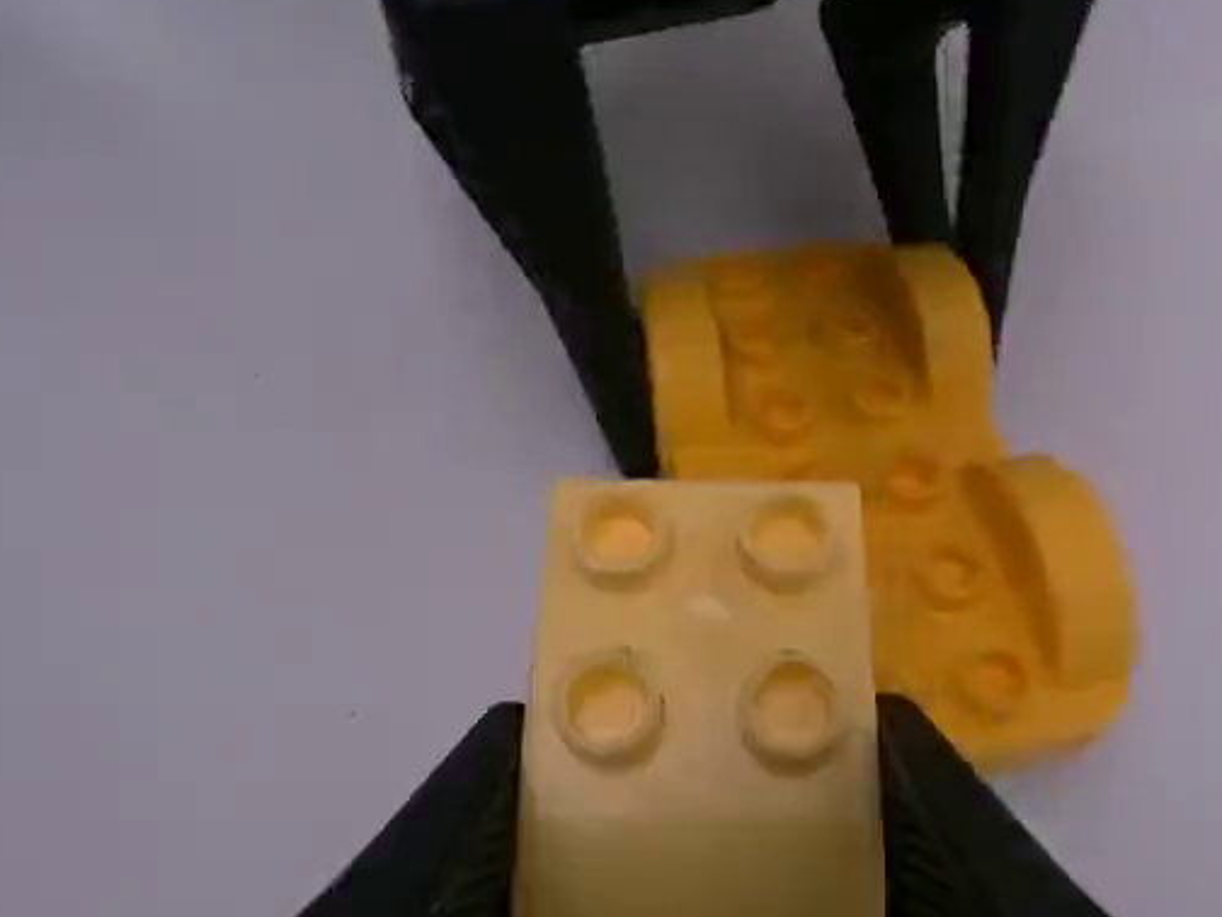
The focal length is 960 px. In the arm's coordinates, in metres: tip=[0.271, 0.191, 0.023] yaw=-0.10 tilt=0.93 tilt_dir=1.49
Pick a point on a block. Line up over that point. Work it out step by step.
Block: pixel (832, 362)
Where the gripper would land: (710, 753)
Gap right in the picture ≈ 0.020 m
Gap up in the picture ≈ 0.067 m
Picture right, in the arm's axes = (cos(yaw), sin(yaw)) = (cos(-0.10), sin(-0.10)) = (0.995, -0.100)
Picture up, in the arm's axes = (-sin(yaw), cos(yaw)) = (0.100, 0.995)
Move = gap right × picture right + gap up × picture up = 0.020 × (0.995, -0.100) + 0.067 × (0.100, 0.995) = (0.027, 0.065) m
Target = tip + move = (0.271, 0.191) + (0.027, 0.065) = (0.298, 0.256) m
Distance to move = √(0.027² + 0.065²) = 0.070 m
Lined up before the move (within 0.02 m)? 0.070 ≥ 0.02, so no
